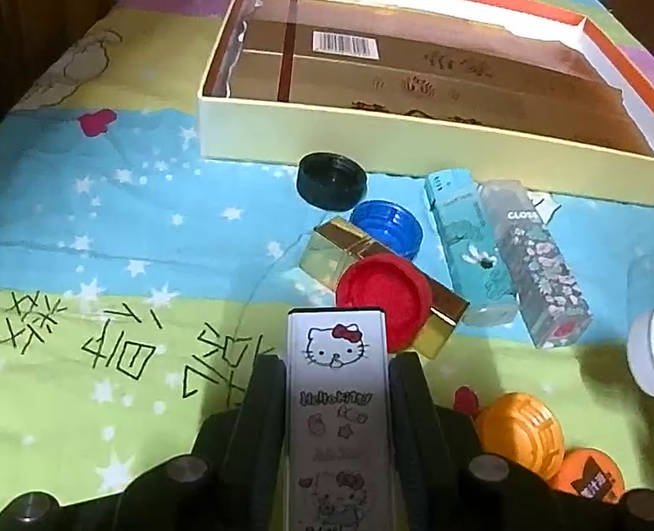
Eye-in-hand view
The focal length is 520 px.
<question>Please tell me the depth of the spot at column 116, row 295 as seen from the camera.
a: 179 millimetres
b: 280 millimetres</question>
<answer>a: 179 millimetres</answer>
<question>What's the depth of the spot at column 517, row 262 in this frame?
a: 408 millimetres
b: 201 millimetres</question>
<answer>b: 201 millimetres</answer>
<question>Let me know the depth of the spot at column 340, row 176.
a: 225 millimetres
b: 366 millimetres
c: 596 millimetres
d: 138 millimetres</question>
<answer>a: 225 millimetres</answer>
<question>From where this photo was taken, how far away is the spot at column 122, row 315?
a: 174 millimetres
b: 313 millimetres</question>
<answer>a: 174 millimetres</answer>
